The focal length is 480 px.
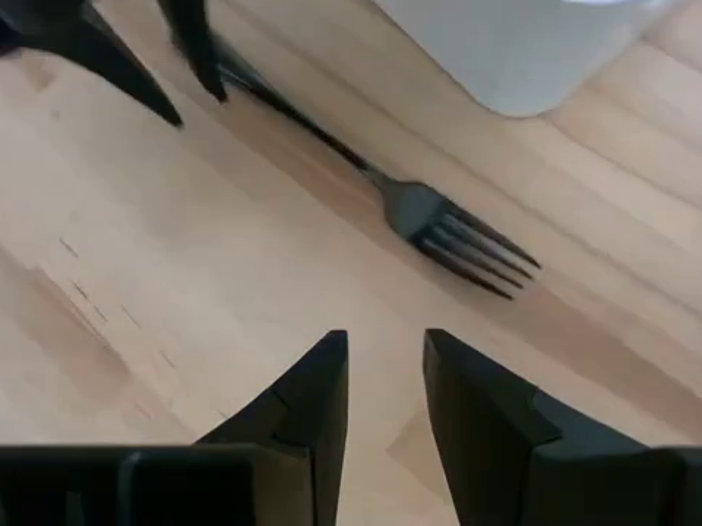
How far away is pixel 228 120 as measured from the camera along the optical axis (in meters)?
0.224

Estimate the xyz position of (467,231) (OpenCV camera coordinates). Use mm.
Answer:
(48, -13, 199)

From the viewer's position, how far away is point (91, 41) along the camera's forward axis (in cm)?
15.7

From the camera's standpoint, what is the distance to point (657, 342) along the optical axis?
0.181 meters

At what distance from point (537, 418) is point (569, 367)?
13.2 centimetres

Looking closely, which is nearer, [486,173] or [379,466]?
[379,466]

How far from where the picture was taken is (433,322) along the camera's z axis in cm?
19.3

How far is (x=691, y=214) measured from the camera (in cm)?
19.0

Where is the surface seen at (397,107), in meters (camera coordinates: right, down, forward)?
(0.021, -0.070, 0.215)

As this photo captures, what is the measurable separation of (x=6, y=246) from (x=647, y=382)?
285 mm

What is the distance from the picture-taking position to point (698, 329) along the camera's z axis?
181 mm

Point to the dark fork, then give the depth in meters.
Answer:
(445,227), 0.200 meters

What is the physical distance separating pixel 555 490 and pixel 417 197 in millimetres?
160

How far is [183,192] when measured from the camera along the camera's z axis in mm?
218

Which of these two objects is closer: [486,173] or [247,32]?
[486,173]

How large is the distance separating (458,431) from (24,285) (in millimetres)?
218

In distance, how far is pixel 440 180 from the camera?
0.674 feet

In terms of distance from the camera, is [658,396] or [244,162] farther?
[244,162]
